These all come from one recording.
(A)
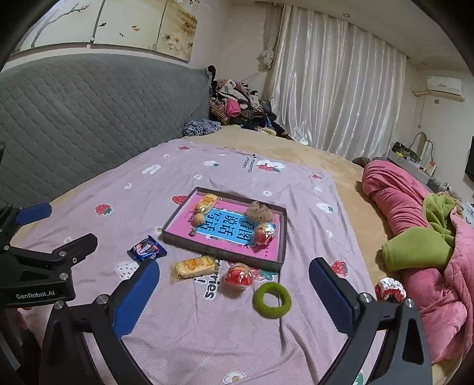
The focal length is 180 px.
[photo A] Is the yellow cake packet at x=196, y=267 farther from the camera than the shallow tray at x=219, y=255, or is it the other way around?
The shallow tray

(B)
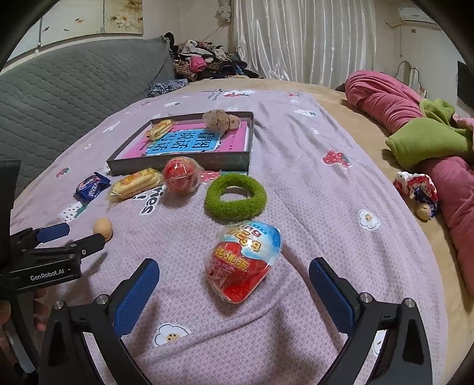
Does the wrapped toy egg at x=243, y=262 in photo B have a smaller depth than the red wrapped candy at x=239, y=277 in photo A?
Yes

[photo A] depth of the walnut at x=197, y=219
0.48 meters

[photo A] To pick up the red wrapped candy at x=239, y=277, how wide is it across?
0.05 meters

